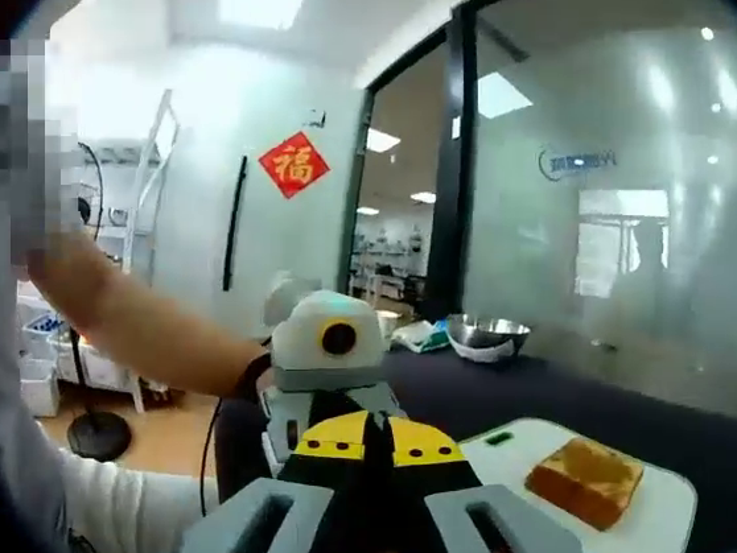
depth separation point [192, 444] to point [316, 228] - 0.64 metres
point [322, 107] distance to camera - 1.60 metres
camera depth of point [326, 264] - 1.73 metres
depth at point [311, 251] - 1.68 metres
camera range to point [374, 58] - 1.49 metres
